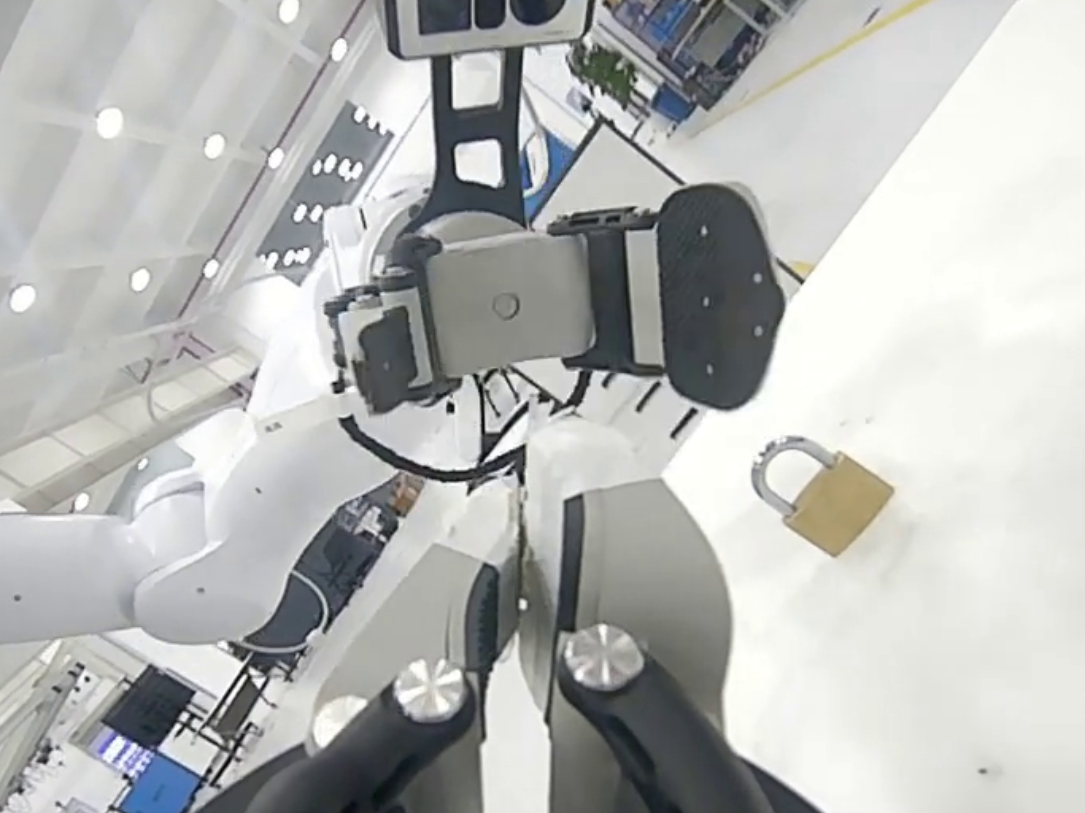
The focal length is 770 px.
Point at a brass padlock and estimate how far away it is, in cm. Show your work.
Pixel: (842, 497)
Edges: (791, 528), (839, 455)
Size in the image = √((839 − 791)² + (528 − 455)²) = 87 px
True size ≈ 4.1 cm
Depth = focal length × true size / size in the image = 770 × 4.1 / 87 = 36.3 cm
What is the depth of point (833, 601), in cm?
34.5
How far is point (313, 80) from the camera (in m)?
6.376
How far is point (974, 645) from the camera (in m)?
0.263
